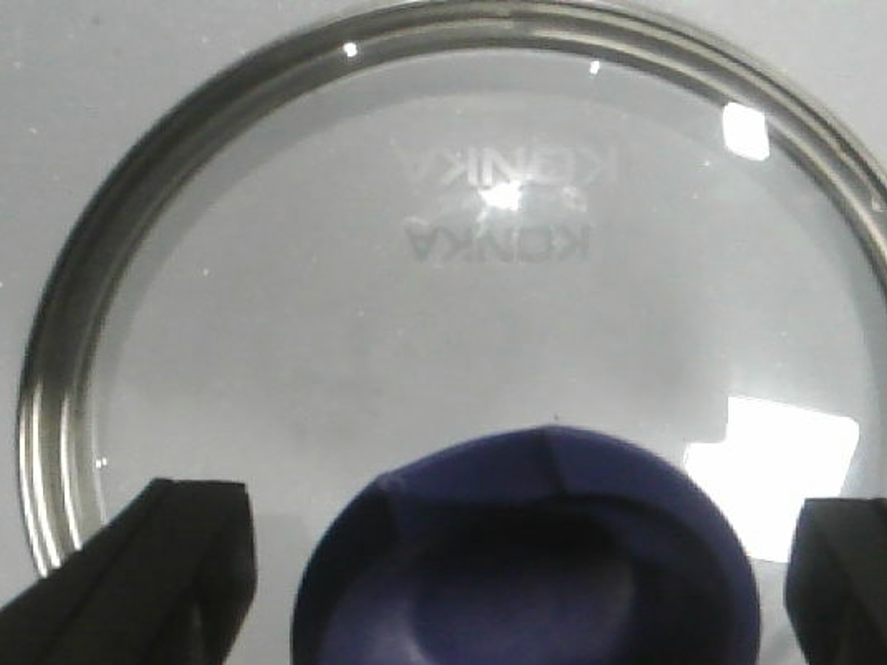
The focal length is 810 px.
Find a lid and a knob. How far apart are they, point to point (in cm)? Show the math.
Lid: at (492, 263), depth ~ 15.3 cm
Knob: at (533, 621), depth ~ 11.5 cm
Difference across the image ~ 5.6 cm
Depth difference = 15.3 - 11.5 = 3.8 cm
Total distance = sqrt(difference across the image**2 + depth difference**2) = sqrt(5.6**2 + 3.8**2) = 6.8 cm
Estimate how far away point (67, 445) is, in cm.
15.4
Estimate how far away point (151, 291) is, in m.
0.15
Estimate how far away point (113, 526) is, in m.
0.09
